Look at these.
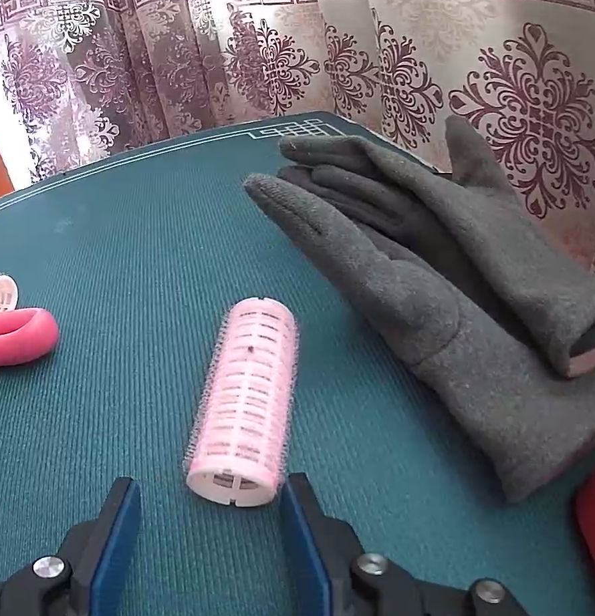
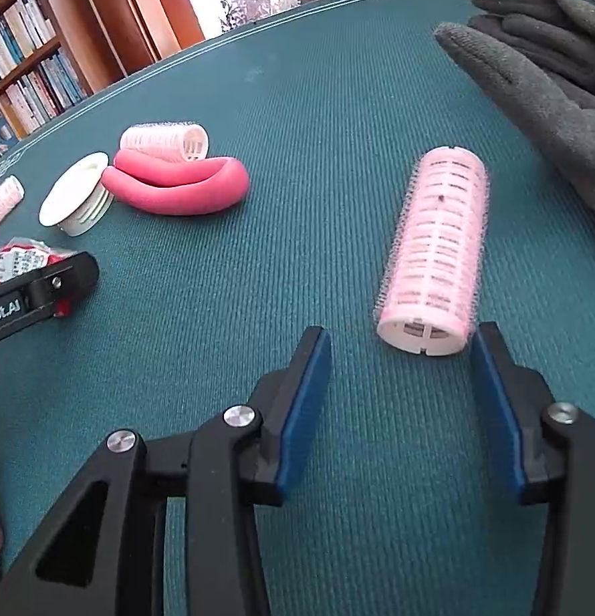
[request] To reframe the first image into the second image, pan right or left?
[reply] left
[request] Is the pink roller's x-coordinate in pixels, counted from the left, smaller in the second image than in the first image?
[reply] no
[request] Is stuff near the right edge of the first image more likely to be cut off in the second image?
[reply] yes
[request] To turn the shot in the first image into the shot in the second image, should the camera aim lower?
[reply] yes
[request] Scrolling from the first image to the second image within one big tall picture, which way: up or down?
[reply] down
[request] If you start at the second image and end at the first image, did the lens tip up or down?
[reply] up
